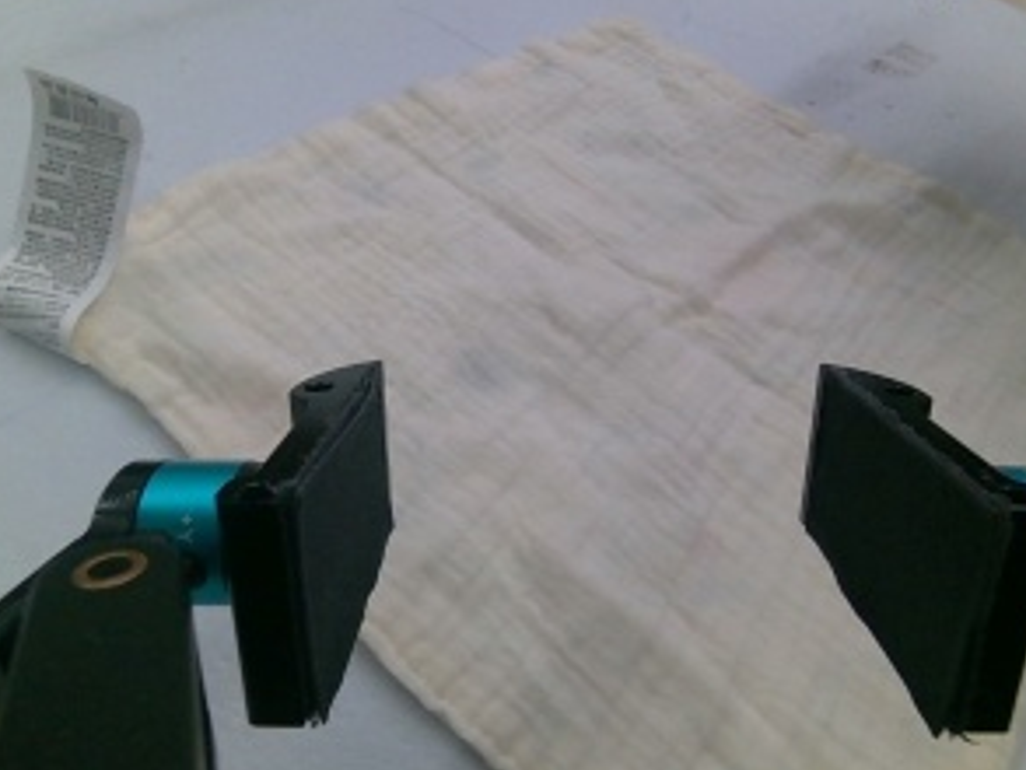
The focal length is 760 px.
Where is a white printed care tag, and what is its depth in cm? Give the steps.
Position in the image: (47, 278)
Edge pixels: (35, 338), (89, 92)
Apparent span = √((89 − 35)² + (338 − 92)²) = 252 px
Real span ≈ 7.1 cm
Distance = focal length × real span ÷ apparent span = 760 × 7.1 ÷ 252 = 21.4 cm
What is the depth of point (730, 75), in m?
0.367
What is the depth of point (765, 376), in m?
0.251
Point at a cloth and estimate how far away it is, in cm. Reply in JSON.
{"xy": [579, 232], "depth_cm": 28.0}
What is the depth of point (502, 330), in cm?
24.5
